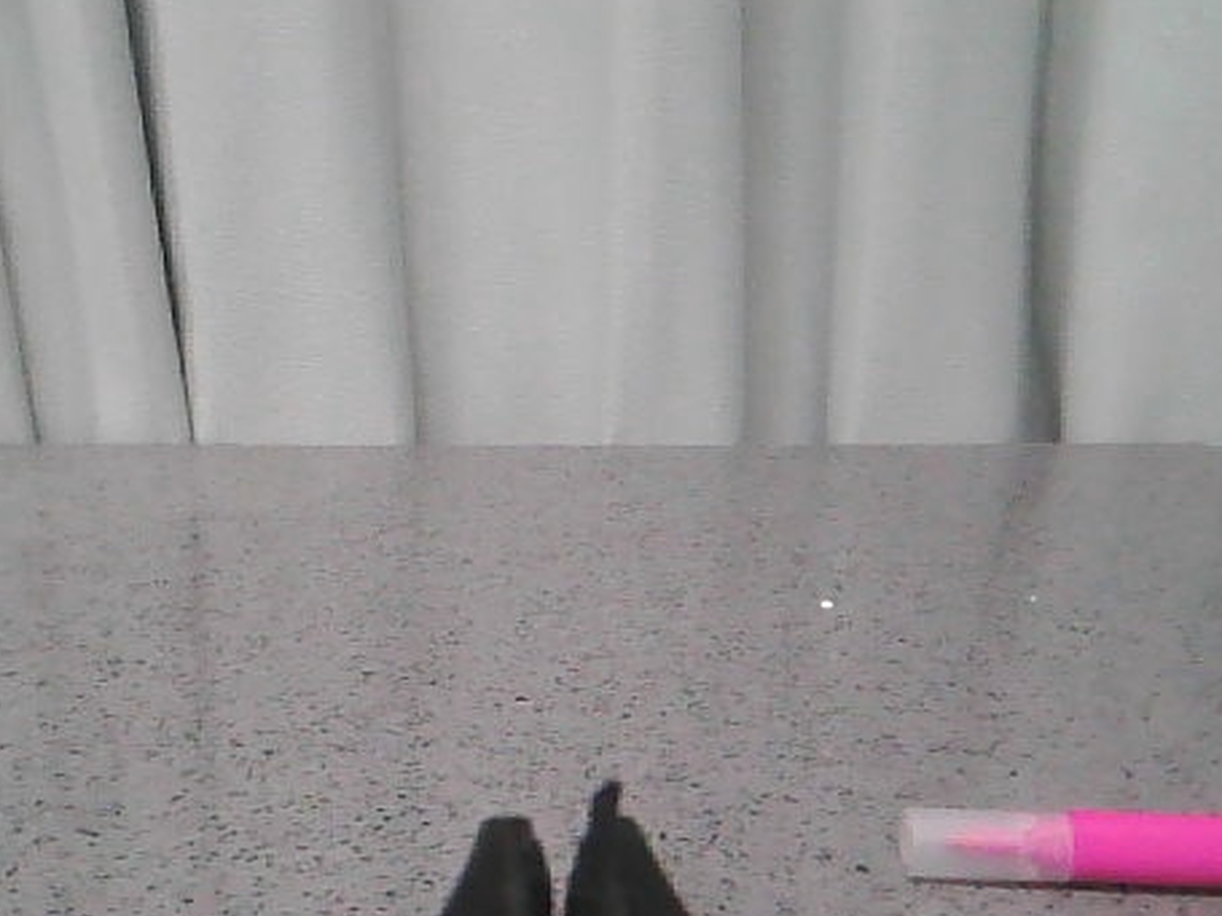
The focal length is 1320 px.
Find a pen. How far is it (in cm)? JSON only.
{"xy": [1164, 850], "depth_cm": 29.1}
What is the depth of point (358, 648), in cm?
41.5
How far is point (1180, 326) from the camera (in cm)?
62.6
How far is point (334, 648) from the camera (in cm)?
41.5
